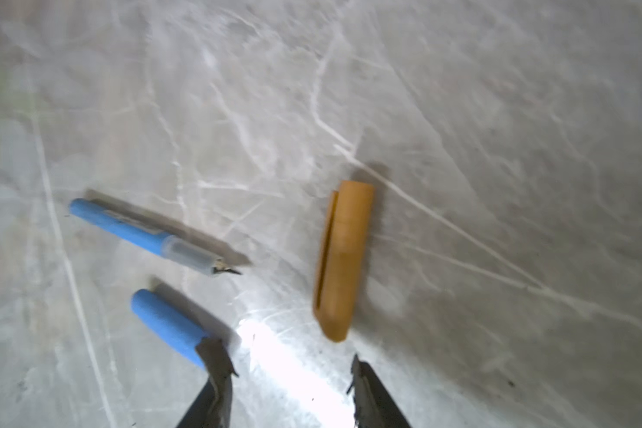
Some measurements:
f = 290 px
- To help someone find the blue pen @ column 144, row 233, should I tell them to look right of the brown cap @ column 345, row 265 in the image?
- No.
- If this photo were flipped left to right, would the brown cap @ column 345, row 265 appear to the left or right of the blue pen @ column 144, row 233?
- Left.
